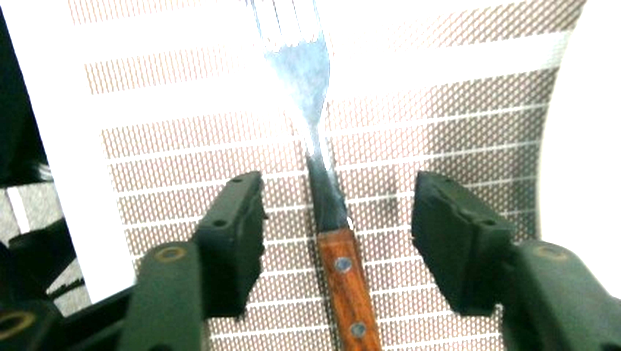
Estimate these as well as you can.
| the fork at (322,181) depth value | 114 mm |
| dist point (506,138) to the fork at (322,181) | 67 mm |
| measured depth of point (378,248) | 122 mm |
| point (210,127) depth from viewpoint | 113 mm |
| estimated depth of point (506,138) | 113 mm |
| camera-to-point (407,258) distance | 122 mm |
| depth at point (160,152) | 115 mm |
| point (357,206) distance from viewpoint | 118 mm |
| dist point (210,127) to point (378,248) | 77 mm |
